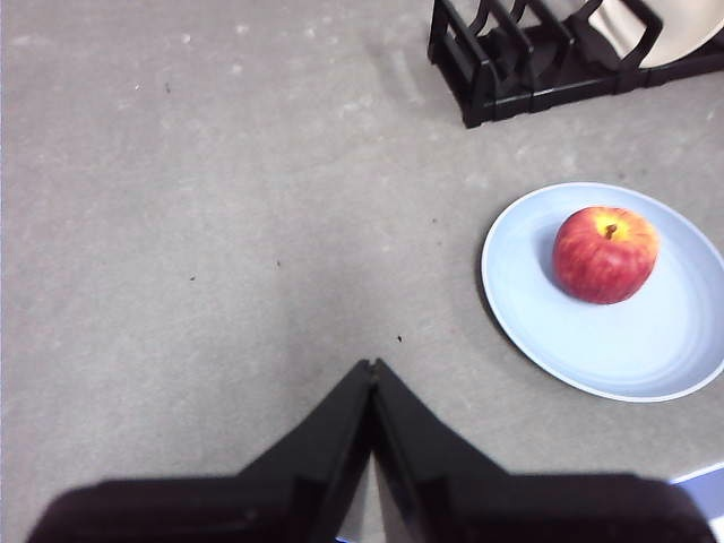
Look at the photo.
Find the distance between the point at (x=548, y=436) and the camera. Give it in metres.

About 0.366 metres from the camera.

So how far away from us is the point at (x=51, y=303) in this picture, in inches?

Around 16.3 inches.

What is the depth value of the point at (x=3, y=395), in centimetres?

Depth: 37.5 centimetres.

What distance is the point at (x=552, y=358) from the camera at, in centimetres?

It's roughly 38.8 centimetres from the lens.

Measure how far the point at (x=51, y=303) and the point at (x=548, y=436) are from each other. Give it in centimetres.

Looks like 39.5 centimetres.

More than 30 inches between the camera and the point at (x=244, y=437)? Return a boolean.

False

